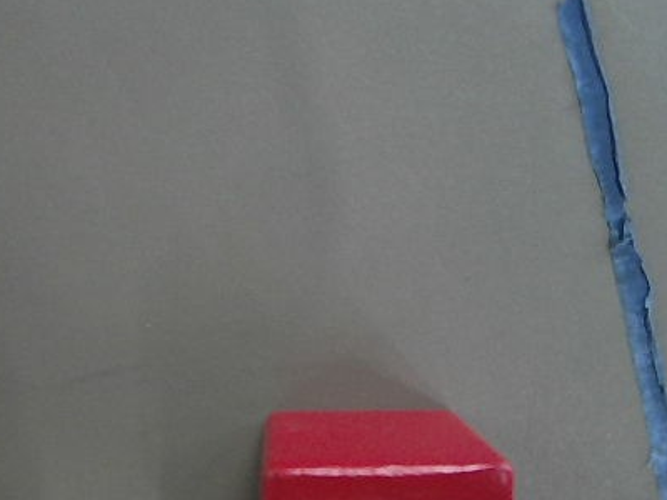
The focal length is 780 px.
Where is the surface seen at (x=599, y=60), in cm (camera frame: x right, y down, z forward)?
(7.1, -5.0, 20.7)

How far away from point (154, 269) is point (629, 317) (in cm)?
12.6

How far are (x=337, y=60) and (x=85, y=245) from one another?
80mm

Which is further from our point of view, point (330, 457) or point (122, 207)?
point (122, 207)

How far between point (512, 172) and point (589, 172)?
21mm

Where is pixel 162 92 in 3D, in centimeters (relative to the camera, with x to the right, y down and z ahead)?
(-4.4, -4.0, 19.9)

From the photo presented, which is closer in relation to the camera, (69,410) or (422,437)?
(422,437)

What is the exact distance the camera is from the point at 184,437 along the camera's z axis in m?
0.200

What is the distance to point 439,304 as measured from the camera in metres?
0.205

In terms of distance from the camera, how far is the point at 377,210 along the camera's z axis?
20.3cm

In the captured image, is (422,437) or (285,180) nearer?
(422,437)

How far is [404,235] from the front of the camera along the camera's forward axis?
0.669 feet

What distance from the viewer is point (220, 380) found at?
20.0cm

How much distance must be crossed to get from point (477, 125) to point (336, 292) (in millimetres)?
58

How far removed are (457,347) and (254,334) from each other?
0.054m

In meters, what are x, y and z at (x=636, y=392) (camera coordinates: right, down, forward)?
(0.081, 0.038, 0.209)

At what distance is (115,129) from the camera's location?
0.649 feet

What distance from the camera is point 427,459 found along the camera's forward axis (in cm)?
16.0

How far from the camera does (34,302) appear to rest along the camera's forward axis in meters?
0.196

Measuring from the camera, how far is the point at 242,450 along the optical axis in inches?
7.91
